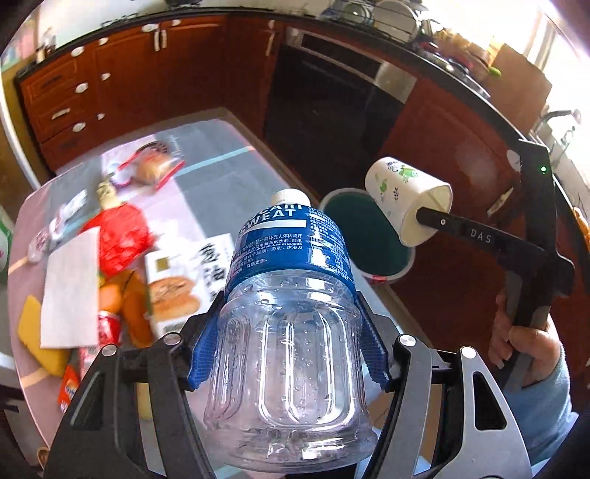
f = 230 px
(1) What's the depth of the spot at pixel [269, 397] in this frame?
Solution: Maybe 2.6 inches.
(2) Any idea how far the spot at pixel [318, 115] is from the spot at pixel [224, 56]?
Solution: approx 32.3 inches
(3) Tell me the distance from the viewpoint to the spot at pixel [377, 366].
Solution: Its depth is about 2.9 inches.
